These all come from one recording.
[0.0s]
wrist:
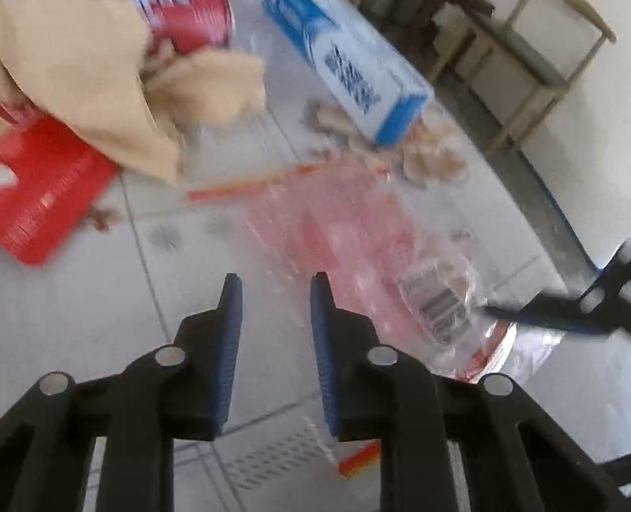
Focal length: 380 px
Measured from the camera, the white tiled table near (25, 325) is 11.2 cm away.
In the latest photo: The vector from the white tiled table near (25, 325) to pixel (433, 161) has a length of 26.8 cm.
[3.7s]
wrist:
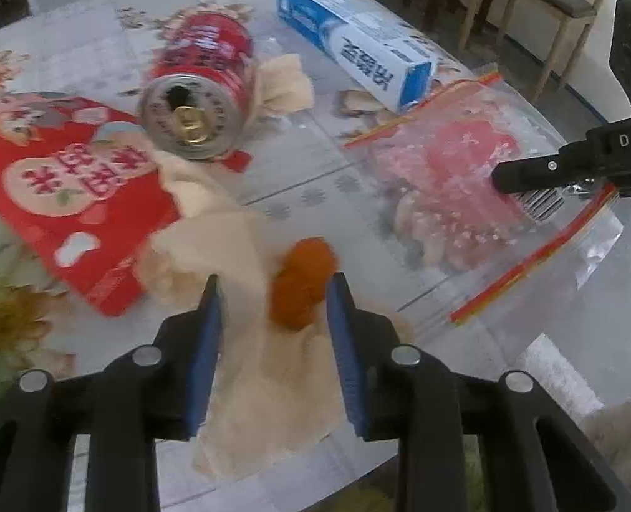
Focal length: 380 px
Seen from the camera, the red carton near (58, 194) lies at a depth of 16.8 cm.
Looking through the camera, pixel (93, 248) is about 16.2 cm away.
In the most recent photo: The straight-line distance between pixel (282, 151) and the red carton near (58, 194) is 14.3 cm.
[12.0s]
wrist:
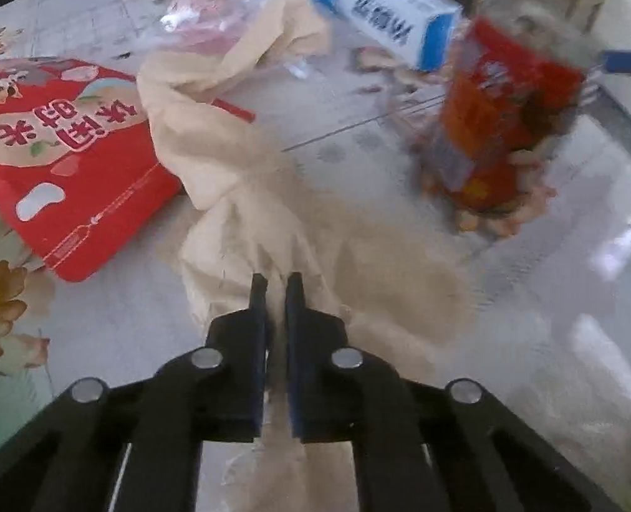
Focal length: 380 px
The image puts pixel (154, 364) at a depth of 13.2 cm.
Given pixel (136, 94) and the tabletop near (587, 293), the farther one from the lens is pixel (136, 94).
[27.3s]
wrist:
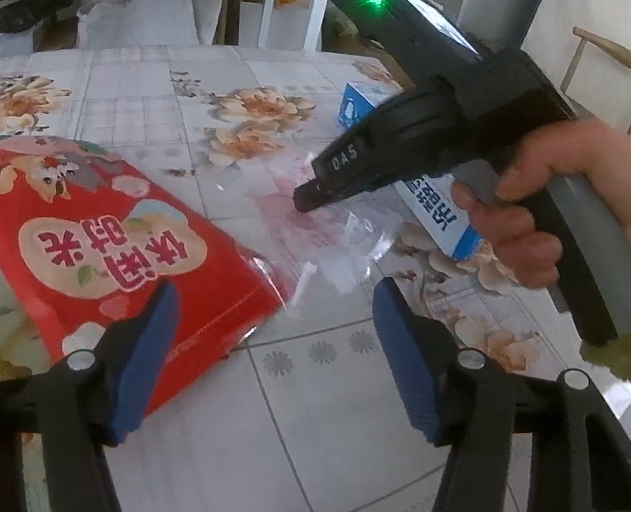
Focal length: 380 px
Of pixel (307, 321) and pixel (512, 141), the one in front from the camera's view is pixel (512, 141).
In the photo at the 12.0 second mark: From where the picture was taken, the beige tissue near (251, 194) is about 13.9 cm away.
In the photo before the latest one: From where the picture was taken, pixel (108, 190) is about 14.2 cm away.
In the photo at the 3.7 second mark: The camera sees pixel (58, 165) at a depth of 18.0 cm.
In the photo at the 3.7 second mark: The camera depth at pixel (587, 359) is 19.1 cm.
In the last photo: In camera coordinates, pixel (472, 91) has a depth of 12.3 cm.
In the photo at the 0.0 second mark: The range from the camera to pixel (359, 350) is 9.1 cm.
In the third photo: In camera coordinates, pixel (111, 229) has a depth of 13.6 cm.
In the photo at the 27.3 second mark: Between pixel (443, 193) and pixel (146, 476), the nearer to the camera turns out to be pixel (146, 476).
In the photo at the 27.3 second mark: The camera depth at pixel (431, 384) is 7.2 cm.
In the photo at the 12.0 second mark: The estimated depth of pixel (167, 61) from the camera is 17.2 cm.
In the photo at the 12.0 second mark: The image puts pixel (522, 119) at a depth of 12.5 cm.
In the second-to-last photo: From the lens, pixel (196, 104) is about 15.9 cm away.
